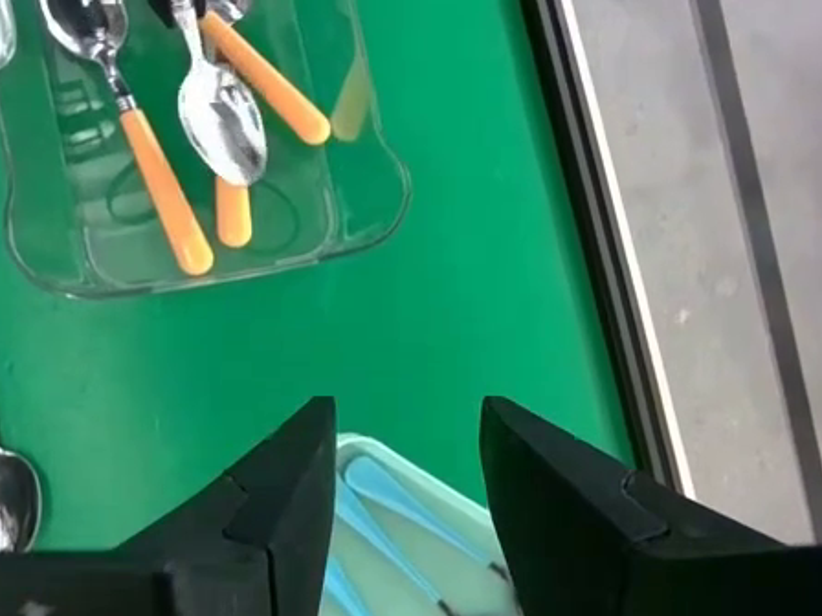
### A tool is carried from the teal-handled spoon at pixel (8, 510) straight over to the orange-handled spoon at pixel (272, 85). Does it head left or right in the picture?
right

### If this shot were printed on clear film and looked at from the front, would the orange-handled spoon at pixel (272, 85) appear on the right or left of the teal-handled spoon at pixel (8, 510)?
right

